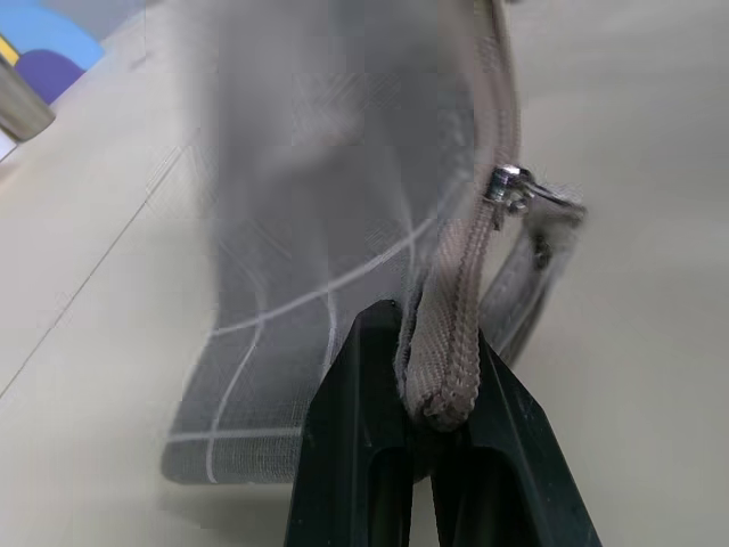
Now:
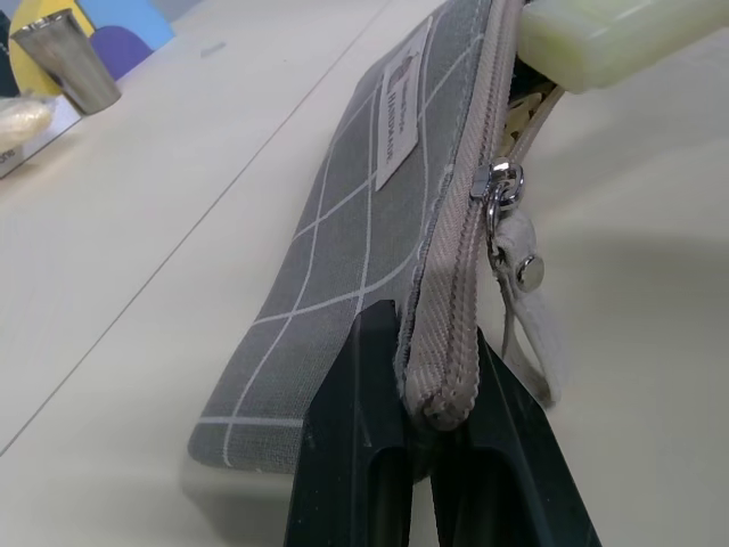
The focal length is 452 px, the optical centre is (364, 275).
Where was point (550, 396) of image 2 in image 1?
hidden
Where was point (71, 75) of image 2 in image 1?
[1, 105]
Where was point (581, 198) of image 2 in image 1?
hidden
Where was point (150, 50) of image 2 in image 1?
[82, 70]
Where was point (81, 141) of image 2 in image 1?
[20, 172]
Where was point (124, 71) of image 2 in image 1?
[57, 94]
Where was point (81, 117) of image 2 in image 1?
[17, 145]
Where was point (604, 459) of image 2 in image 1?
hidden
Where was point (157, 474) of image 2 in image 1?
[127, 497]
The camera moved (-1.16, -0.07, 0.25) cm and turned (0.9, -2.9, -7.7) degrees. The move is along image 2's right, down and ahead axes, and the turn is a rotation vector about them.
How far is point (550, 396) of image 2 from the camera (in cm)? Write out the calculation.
Same point in image 1: hidden, so can't triangulate
Depth by eye ≈ 11.9 cm
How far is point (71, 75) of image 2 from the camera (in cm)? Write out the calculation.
Same point in image 1: (1, 105)
Lens distortion: small
Without the rotation = (1, 105) rotated by (-0.9, 2.9, 7.7) degrees = (63, 76)
Shift in x = 63 − 71 = -8 px, too small to triangulate
Depth by eye ≈ 44.0 cm
